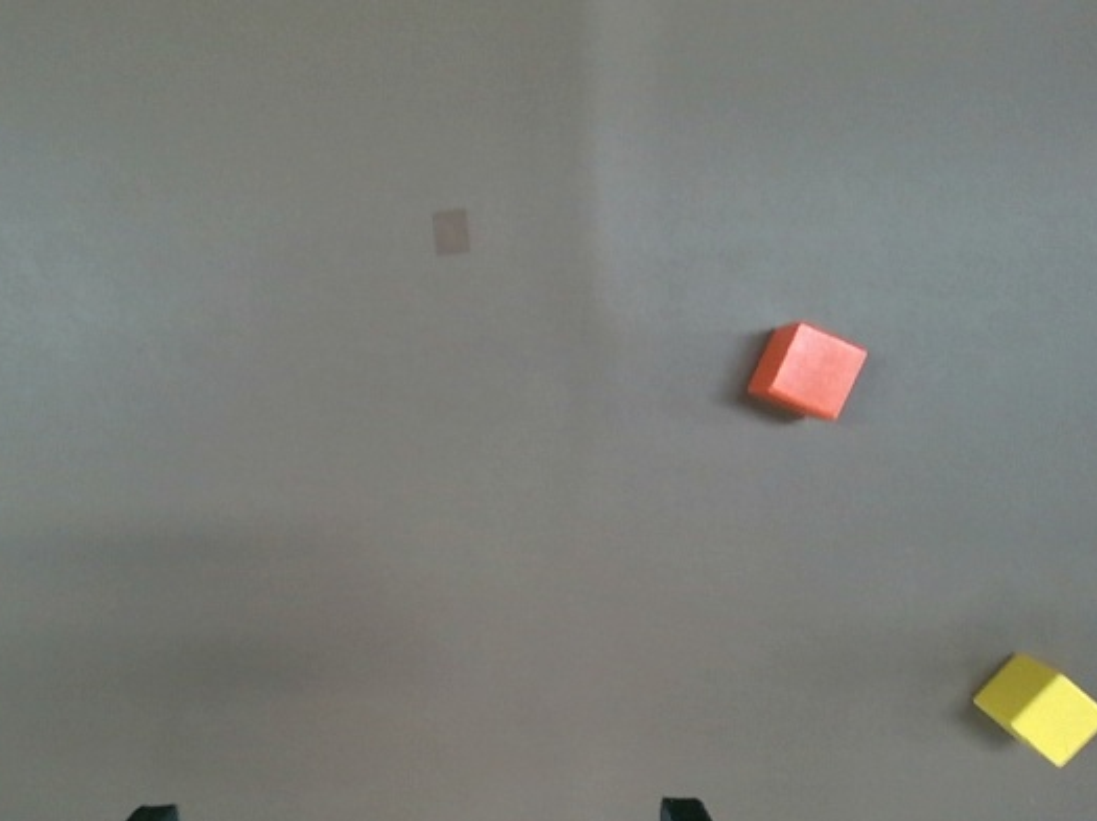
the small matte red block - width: 5.9 centimetres
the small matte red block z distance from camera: 52.3 centimetres
